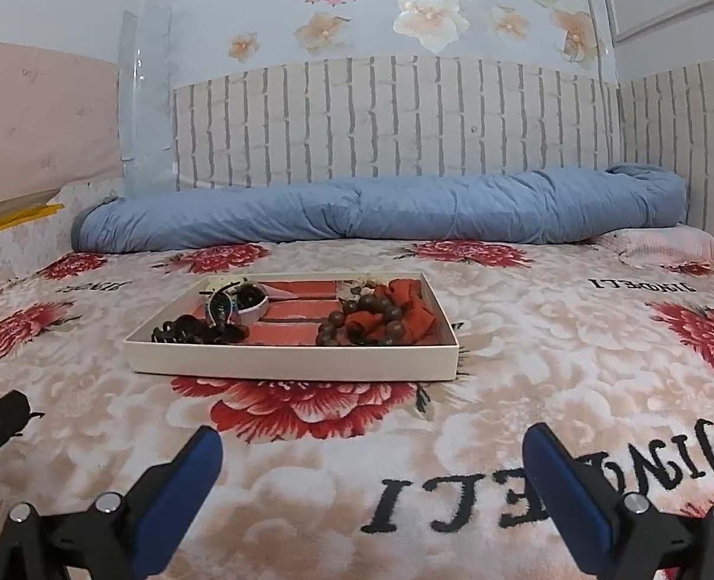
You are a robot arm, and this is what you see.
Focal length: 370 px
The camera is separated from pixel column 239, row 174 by 52.5 inches.
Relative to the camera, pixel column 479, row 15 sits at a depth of 41.4 inches.
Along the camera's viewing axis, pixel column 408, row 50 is 44.7 inches out.
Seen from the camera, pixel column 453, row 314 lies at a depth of 17.9 inches.
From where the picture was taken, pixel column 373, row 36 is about 44.4 inches away.
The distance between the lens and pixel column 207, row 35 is 45.3 inches.
